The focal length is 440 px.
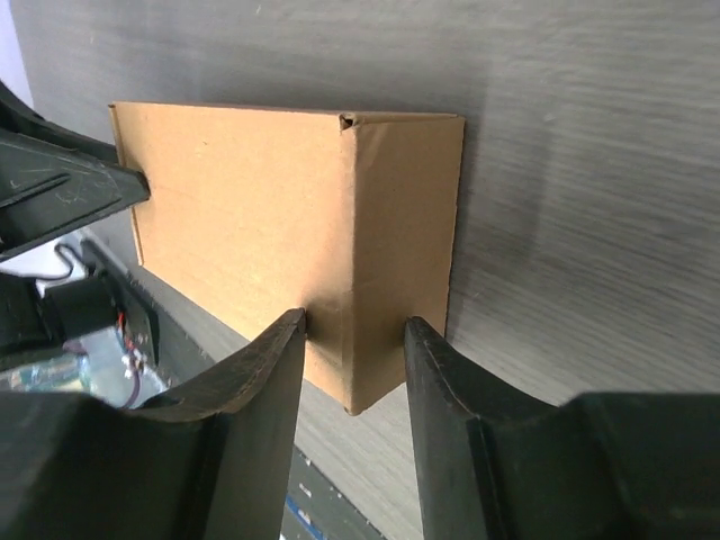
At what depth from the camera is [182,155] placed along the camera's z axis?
0.184 m

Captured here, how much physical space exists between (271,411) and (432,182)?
0.083 metres

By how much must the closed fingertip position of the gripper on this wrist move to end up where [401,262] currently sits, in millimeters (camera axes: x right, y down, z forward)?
(15, -20, -11)

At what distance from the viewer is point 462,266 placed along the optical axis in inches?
6.25

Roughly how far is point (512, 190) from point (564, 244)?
0.023m

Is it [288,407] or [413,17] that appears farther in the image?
[413,17]

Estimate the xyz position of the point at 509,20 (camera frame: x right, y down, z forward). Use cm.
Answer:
(4.2, -7.1, 12.4)

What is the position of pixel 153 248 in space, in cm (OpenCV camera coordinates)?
(-11.4, -1.2, 24.1)

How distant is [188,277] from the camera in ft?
0.710

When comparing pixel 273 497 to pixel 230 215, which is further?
pixel 230 215

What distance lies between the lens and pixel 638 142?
0.110 meters

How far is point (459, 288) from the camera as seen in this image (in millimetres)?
163

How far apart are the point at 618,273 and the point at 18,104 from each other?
0.305 meters

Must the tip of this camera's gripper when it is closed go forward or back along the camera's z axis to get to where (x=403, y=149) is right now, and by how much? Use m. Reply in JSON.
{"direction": "back", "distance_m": 0.026}

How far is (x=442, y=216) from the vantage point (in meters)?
0.146

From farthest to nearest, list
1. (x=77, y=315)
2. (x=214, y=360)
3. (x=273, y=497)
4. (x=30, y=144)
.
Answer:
(x=77, y=315) → (x=214, y=360) → (x=30, y=144) → (x=273, y=497)

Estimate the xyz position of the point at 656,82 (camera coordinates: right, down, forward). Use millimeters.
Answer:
(70, -45, 104)

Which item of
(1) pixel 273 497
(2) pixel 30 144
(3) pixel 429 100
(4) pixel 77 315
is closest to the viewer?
(1) pixel 273 497

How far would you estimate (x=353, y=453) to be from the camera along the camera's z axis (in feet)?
0.805

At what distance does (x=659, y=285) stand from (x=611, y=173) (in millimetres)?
32

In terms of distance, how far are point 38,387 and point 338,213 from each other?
919mm

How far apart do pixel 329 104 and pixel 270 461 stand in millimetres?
143

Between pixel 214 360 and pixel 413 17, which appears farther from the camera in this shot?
pixel 214 360

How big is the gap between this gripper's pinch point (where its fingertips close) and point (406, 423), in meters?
0.082

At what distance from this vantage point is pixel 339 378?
14.4 cm

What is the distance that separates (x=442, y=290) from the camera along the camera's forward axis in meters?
0.160

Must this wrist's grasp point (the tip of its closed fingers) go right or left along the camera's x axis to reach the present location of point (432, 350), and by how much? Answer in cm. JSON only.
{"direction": "right", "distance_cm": 2.0}
